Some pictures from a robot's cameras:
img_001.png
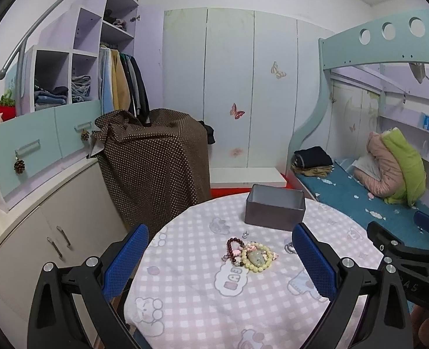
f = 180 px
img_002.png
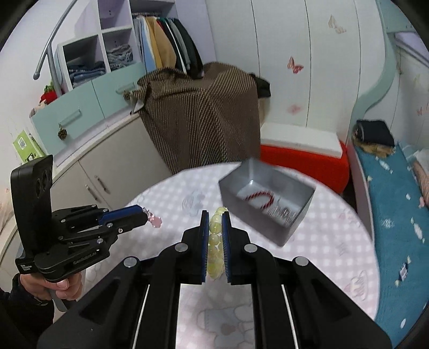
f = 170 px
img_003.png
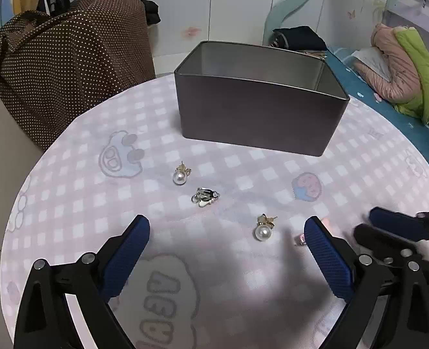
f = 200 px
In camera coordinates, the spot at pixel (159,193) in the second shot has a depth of 0.39 m.
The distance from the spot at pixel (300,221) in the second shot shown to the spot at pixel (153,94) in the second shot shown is 0.85 m.
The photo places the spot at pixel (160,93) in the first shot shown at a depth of 1.31 m.
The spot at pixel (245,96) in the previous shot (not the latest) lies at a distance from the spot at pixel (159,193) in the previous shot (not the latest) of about 0.69 m.
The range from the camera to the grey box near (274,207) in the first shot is 0.39 m.
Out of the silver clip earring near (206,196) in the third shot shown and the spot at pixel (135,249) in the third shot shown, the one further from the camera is the silver clip earring near (206,196) in the third shot shown.
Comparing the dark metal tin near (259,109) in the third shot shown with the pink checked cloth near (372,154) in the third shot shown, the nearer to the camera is the dark metal tin.
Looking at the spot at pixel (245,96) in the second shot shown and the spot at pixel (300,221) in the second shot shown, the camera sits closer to the spot at pixel (300,221) in the second shot shown.
